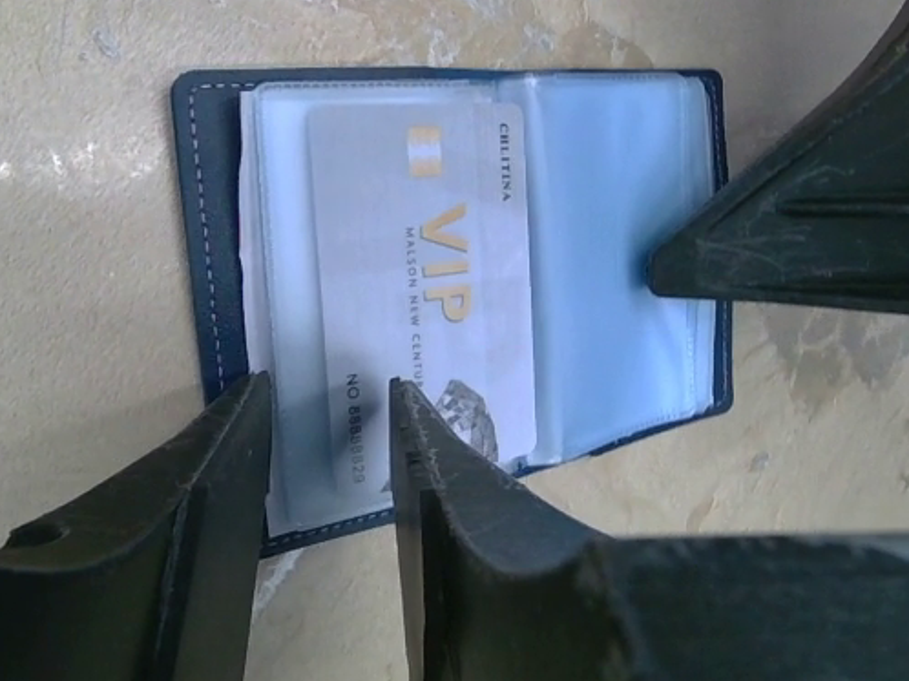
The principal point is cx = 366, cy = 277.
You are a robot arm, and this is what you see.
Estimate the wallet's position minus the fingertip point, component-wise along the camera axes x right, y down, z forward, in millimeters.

(75, -59, 36)

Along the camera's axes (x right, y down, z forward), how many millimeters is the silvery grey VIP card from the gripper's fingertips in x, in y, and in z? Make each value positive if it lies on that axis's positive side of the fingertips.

(20, -41, 9)

